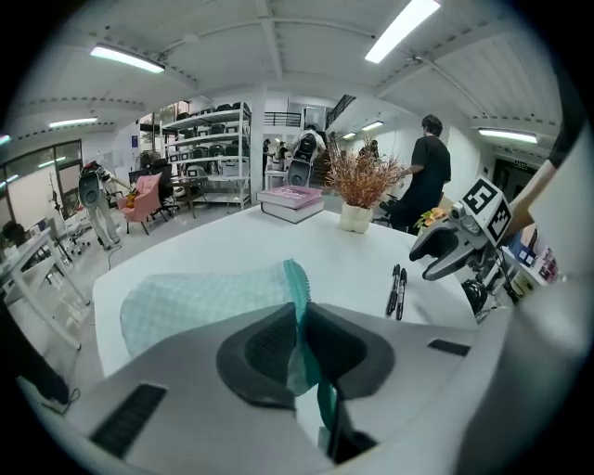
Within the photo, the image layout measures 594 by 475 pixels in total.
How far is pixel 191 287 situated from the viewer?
18.6cm

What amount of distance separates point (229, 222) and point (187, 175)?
124.81 inches

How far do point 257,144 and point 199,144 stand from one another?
4.477ft

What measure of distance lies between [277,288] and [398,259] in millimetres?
307

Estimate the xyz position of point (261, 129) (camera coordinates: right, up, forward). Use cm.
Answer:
(-73.8, 215.9, 235.5)

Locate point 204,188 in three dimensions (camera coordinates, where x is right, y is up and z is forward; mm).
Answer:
(-2212, 1138, 2860)

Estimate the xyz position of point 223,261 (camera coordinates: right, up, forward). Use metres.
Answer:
(-0.148, -0.048, 0.255)

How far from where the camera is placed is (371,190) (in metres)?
0.345

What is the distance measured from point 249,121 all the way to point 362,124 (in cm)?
386.7

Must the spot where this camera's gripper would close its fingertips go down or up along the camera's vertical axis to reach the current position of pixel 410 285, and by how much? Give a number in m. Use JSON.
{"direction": "down", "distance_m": 0.046}

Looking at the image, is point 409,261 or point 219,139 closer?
point 409,261

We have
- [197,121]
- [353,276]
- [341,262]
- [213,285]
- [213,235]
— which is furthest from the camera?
[197,121]

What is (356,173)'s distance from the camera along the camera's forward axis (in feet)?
1.116

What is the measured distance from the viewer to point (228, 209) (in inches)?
101.90

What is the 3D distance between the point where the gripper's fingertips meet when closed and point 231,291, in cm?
12.6

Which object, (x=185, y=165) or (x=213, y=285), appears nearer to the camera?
(x=213, y=285)

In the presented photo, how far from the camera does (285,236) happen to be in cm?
36.8

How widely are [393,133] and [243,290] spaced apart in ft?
16.612

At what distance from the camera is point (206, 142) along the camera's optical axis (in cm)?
228.6

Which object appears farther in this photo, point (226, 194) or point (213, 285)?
point (226, 194)

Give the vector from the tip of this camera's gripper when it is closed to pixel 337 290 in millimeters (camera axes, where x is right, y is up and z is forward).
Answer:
(57, -37, 109)

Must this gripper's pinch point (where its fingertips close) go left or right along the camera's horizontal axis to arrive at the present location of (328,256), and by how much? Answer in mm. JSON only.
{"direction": "right", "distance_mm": 58}

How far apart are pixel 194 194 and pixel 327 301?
310.4cm

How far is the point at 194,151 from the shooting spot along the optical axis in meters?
2.169

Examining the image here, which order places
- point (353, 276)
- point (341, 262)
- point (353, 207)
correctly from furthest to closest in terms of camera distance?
point (353, 207), point (341, 262), point (353, 276)

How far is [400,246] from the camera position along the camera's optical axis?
368 millimetres

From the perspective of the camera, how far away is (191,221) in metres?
2.028
